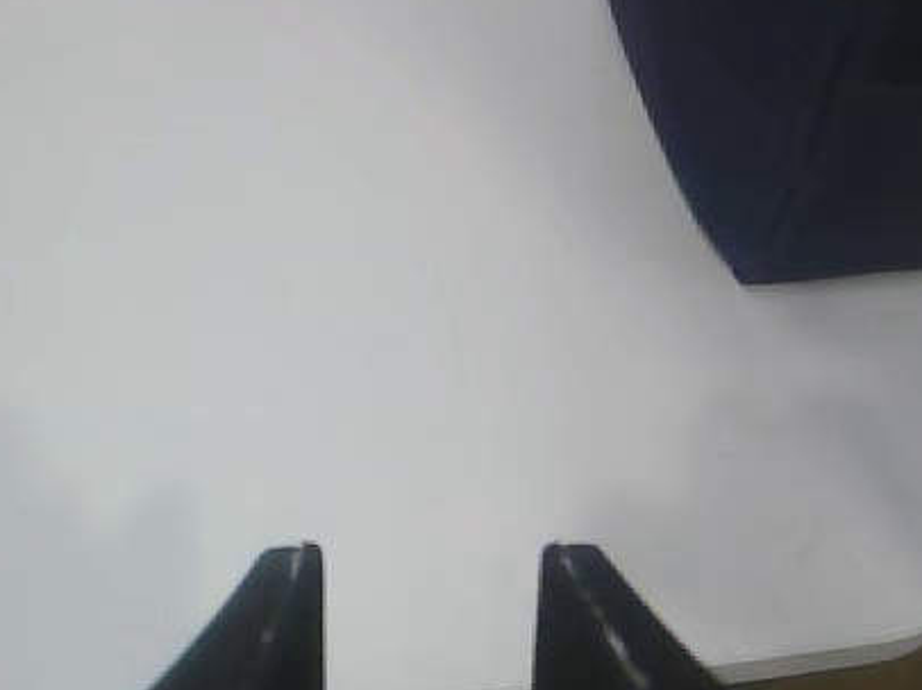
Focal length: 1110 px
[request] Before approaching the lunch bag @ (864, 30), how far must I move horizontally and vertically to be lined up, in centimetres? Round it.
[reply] right by 13, up by 4
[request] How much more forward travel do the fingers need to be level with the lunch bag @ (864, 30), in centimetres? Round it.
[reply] 23
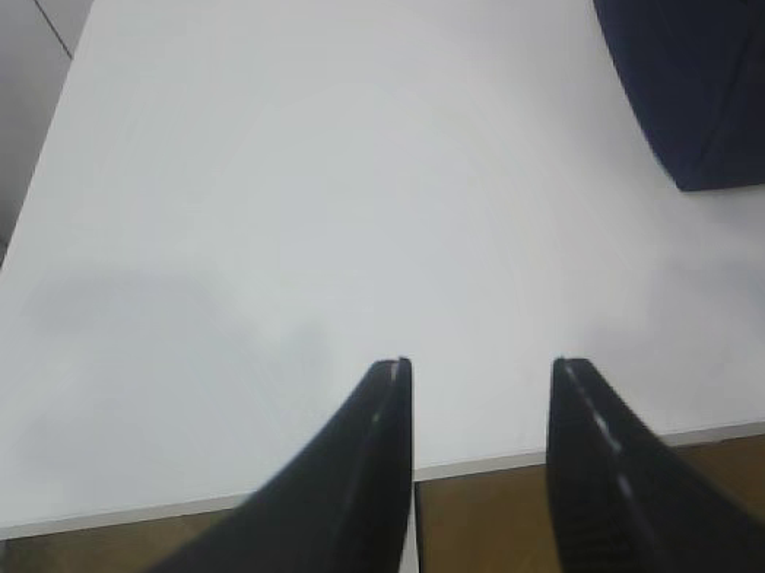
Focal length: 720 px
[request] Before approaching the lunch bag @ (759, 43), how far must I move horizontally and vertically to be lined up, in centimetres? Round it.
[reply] right by 13, up by 3
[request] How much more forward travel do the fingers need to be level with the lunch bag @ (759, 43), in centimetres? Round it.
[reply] 24
